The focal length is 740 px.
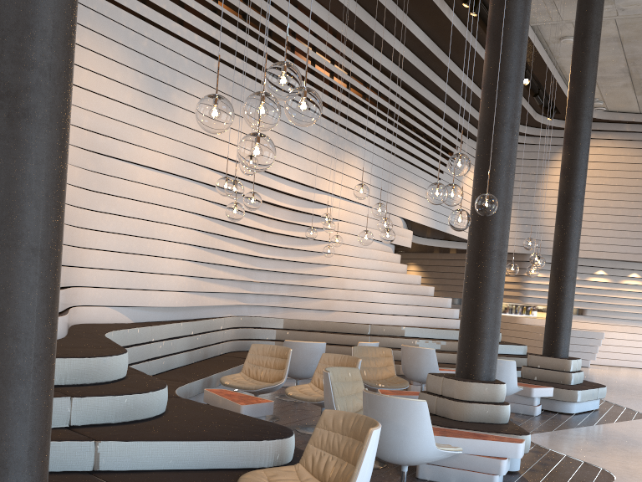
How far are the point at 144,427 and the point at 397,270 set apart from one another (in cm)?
928

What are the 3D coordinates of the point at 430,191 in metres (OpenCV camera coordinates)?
(0.82, -0.37, 5.59)

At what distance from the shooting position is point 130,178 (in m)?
7.53

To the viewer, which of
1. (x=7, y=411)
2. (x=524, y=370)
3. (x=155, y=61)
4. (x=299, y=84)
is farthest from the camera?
(x=524, y=370)

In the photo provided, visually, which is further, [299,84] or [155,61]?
[155,61]

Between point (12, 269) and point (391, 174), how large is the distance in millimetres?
11820

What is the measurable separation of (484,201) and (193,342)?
4.69 m

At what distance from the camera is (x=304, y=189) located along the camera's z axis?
35.5ft

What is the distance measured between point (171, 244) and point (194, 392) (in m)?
1.66

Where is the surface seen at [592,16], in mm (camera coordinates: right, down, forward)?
(3850, -3158, 10832)

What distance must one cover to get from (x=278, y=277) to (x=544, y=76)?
24.1 ft

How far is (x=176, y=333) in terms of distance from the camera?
27.2 feet

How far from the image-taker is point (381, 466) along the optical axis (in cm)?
593

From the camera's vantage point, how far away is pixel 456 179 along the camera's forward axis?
16921 millimetres

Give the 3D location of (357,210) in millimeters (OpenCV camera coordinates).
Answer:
(605, -496, 12366)

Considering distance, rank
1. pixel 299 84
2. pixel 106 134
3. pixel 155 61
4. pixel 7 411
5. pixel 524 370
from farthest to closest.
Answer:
pixel 524 370
pixel 155 61
pixel 106 134
pixel 299 84
pixel 7 411

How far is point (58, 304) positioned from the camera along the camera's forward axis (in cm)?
214

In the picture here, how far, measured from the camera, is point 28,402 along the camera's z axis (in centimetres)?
200

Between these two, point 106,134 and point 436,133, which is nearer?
point 106,134

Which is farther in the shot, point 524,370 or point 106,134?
point 524,370

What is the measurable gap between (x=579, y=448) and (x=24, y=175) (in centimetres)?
682

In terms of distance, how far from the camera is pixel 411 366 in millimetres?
9706

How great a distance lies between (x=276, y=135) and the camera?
996 centimetres
